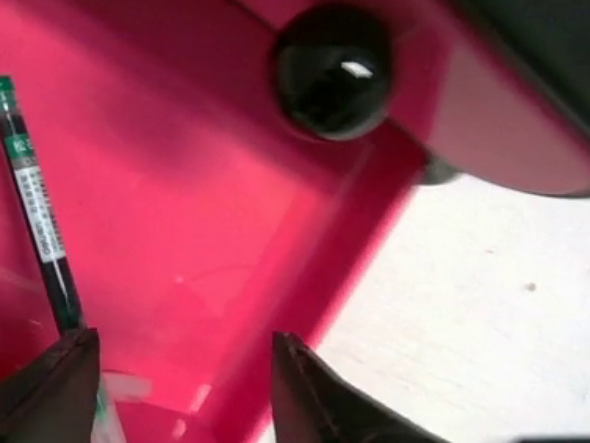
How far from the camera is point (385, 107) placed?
0.14 metres

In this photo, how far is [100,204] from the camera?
0.21m

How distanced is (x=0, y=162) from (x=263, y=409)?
0.14 metres

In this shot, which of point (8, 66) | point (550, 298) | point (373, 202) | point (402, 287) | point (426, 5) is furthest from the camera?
point (550, 298)

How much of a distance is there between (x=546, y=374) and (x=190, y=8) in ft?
1.34

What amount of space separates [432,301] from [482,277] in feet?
0.15

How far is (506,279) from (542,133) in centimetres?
29.8

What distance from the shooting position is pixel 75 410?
11.5cm

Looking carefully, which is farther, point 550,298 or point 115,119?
point 550,298

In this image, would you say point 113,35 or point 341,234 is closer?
point 113,35

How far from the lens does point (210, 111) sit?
219 millimetres

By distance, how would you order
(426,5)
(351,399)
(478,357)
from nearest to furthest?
(351,399) → (426,5) → (478,357)

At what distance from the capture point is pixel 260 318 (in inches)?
10.12

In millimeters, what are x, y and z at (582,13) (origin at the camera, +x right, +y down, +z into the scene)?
(61, -45, 147)

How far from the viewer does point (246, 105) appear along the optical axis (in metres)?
0.22

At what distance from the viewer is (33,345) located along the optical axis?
0.21m

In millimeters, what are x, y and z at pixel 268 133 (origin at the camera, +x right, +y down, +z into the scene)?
(-10, -32, 233)

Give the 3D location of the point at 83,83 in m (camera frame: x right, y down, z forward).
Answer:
(-0.068, -0.045, 0.195)

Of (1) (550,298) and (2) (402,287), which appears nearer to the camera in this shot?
(2) (402,287)

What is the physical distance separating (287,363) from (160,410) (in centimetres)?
14.7

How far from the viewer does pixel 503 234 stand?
43.3 centimetres

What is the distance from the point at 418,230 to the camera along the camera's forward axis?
0.39m
